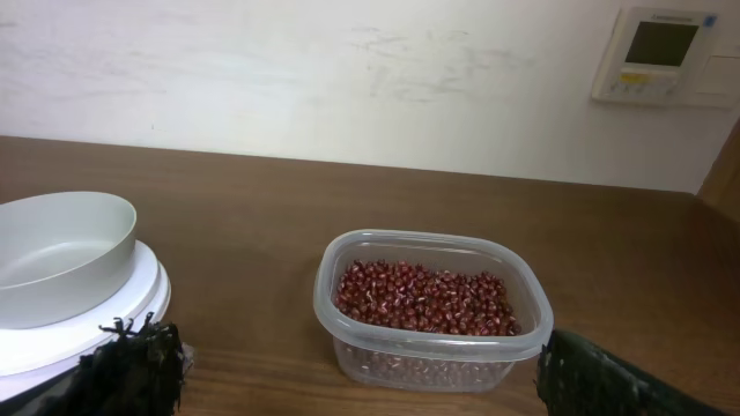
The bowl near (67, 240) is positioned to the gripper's left.
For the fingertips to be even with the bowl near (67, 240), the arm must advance 201mm.
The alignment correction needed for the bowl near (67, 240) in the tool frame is 255mm left and 86mm down.
